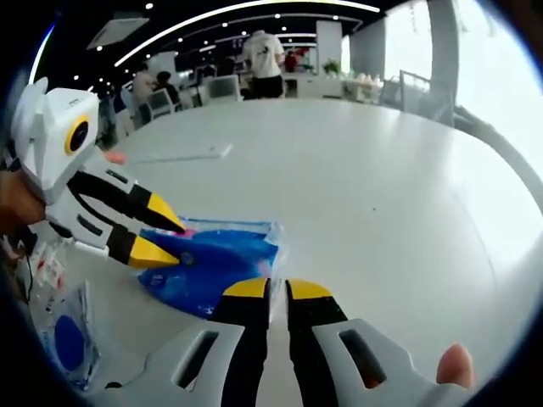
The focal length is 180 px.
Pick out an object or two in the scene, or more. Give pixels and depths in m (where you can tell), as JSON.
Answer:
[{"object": "flat white sheet", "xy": [182, 153], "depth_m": 0.361}, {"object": "blue disc", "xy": [66, 341]}]

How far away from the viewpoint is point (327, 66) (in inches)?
100.39

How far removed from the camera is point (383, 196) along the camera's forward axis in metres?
0.216

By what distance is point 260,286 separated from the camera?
90 millimetres

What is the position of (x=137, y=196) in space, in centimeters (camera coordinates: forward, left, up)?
(13.2, 12.9, 0.3)

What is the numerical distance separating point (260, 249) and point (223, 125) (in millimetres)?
474

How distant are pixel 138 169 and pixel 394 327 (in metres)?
0.531

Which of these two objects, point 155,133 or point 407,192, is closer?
point 407,192

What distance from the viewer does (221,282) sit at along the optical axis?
134 millimetres

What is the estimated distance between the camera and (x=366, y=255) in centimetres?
15.4

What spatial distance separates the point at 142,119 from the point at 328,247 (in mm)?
3731

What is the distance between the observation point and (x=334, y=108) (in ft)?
1.935

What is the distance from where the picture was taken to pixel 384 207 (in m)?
0.200

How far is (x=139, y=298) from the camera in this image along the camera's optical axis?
0.409ft

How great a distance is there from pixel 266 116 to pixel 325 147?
27.7cm

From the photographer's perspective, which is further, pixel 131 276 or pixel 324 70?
pixel 324 70

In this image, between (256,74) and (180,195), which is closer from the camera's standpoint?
(180,195)

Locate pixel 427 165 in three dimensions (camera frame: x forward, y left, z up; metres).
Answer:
(0.273, -0.320, 0.072)
